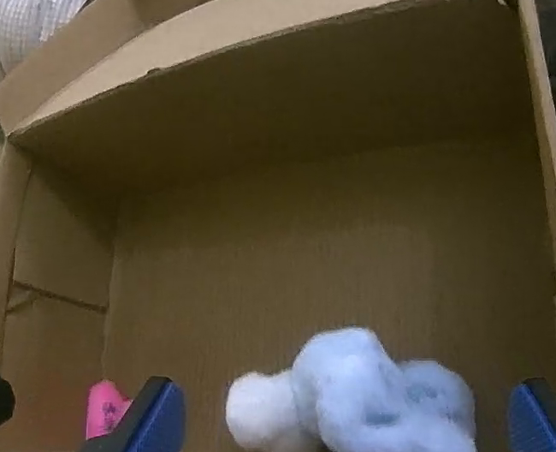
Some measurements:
Q: Please verify whether the lens is less than 20 centimeters from the spot at (x=224, y=359).
A: no
Q: Does the camera see the spot at (x=405, y=263) from a shorter distance than the spot at (x=248, y=275)?
A: yes
Q: what is distance of the spot at (x=75, y=368) to the camera
[cm]
A: roughly 30.5 centimeters
Q: Find the depth of the spot at (x=362, y=444). [cm]
A: roughly 15.7 centimeters
Q: Say whether the spot at (x=414, y=63) is located less than 41 centimeters from the camera that shot this.
A: yes
